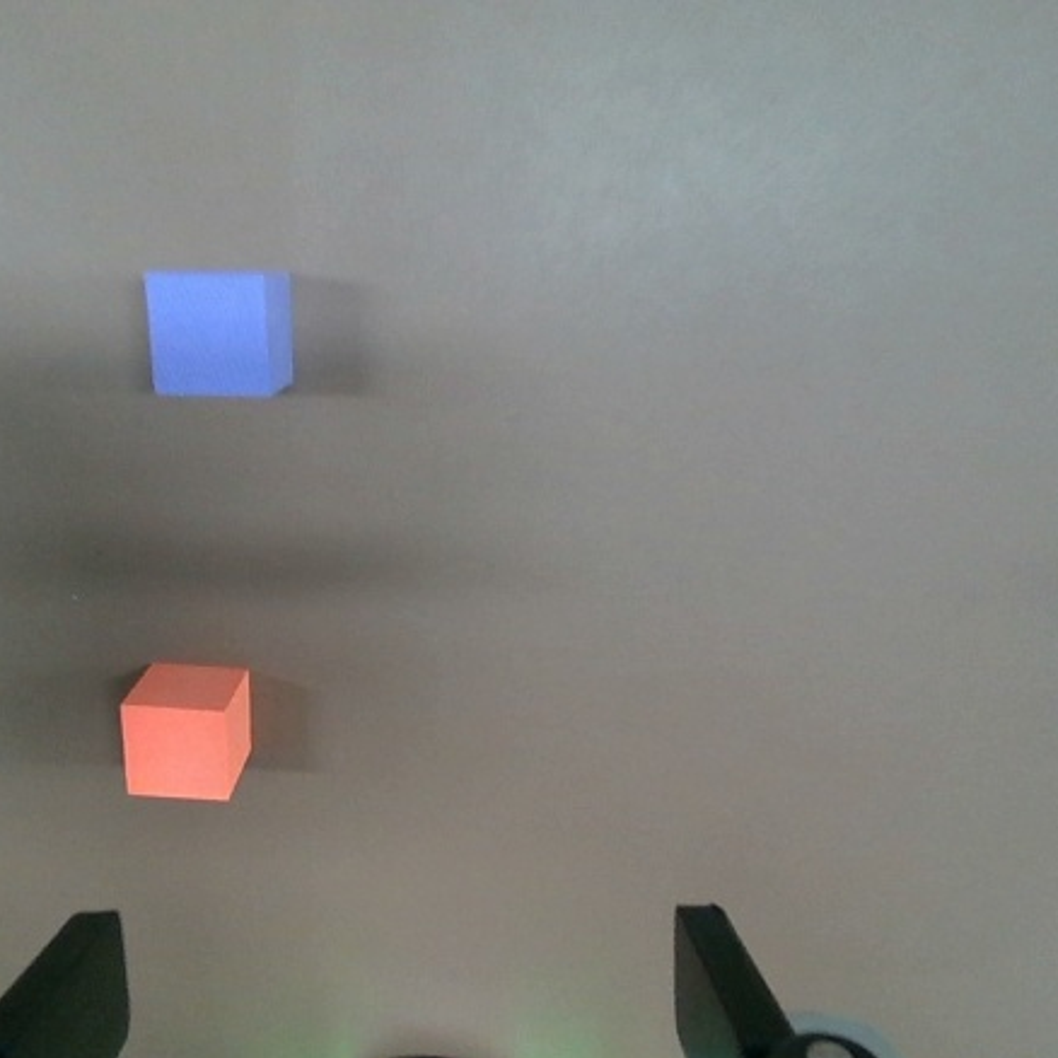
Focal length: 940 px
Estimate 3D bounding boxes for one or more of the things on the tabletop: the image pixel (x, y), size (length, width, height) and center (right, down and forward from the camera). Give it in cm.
- blue cube: [211, 332], [6.6, 6.0, 6.1], [-15.8, -10.5, 49.2] cm
- orange cube: [187, 728], [6.7, 6.3, 6.2], [-20.4, 11.8, 55.7] cm

